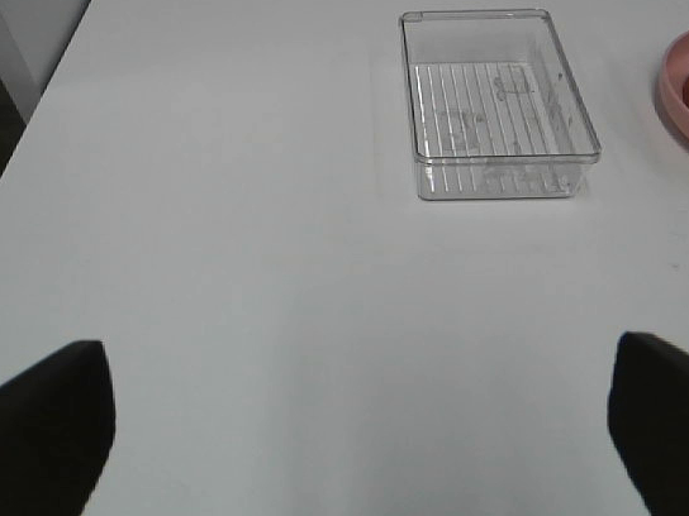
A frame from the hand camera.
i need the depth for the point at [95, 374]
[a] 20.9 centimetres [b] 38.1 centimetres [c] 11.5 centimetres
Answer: [c] 11.5 centimetres
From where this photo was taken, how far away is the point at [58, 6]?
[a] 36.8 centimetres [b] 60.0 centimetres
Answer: [b] 60.0 centimetres
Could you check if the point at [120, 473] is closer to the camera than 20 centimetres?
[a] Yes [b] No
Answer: [b] No
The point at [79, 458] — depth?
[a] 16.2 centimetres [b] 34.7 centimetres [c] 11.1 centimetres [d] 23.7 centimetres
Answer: [c] 11.1 centimetres
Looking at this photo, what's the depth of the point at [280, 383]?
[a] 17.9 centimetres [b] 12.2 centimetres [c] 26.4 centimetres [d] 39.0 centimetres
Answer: [d] 39.0 centimetres
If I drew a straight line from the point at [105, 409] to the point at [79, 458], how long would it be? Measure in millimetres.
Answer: 12 millimetres.
